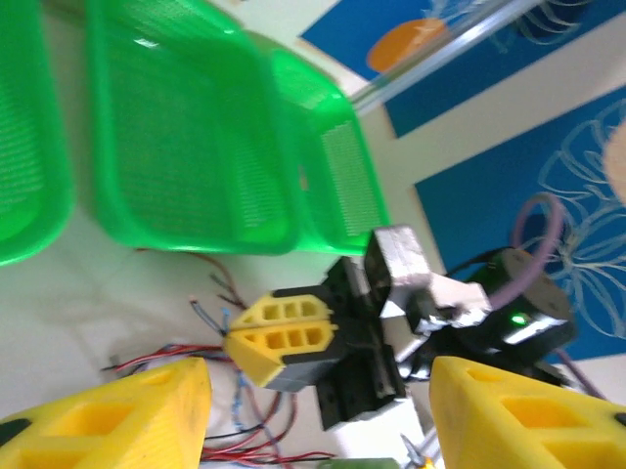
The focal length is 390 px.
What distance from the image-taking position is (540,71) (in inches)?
27.59

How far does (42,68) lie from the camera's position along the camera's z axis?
1.056 feet

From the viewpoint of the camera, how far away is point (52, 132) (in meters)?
0.31

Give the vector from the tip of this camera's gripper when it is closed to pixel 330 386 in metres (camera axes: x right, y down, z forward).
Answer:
(0.009, 0.067, 0.162)

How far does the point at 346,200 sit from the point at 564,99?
431mm

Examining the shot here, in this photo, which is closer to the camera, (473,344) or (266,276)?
(473,344)

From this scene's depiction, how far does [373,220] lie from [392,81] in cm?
32.7

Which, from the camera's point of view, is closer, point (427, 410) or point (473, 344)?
point (473, 344)

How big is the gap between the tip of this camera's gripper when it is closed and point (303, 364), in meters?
0.13

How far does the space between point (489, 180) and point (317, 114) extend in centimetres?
37.5

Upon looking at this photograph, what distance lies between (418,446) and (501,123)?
2.083ft

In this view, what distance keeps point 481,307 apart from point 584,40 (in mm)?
702

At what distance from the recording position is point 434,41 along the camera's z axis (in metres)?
0.78

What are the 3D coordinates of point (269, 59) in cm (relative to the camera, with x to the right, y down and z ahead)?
(-7.2, -28.5, 62.5)

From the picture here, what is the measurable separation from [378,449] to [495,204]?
0.49 metres

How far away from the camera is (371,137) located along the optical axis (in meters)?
0.91

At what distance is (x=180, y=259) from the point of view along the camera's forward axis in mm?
473

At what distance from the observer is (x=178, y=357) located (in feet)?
1.38

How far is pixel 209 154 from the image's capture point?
0.57 meters

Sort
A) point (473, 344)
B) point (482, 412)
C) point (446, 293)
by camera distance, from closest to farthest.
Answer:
1. point (482, 412)
2. point (446, 293)
3. point (473, 344)

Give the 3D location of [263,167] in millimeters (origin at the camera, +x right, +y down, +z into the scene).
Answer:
(-73, -97, 564)

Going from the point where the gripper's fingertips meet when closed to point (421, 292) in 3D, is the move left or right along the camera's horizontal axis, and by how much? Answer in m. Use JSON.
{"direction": "right", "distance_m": 0.055}

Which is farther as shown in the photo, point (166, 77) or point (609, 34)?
point (609, 34)

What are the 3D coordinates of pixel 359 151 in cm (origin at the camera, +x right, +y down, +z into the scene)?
(9.4, -16.8, 79.1)

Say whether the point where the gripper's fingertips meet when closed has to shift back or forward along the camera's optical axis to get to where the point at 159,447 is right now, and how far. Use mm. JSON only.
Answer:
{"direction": "back", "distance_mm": 26}

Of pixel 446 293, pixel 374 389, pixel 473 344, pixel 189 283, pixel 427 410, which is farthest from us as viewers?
pixel 427 410

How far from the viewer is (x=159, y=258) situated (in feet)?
1.48
